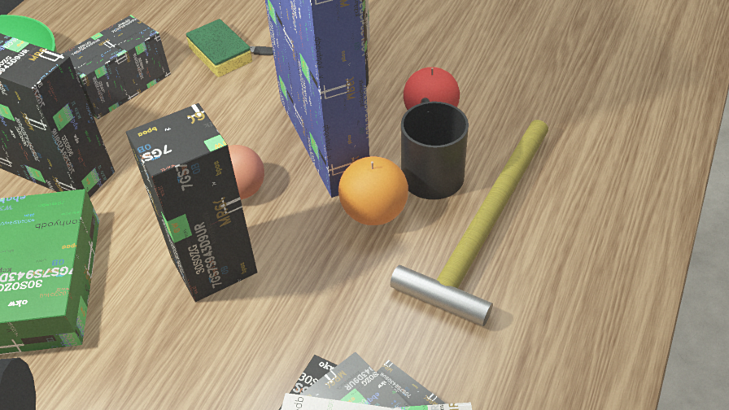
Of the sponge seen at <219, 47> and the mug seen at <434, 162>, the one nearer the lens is the mug.
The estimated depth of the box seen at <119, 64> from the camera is 42.0 inches.
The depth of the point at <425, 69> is 40.5 inches.
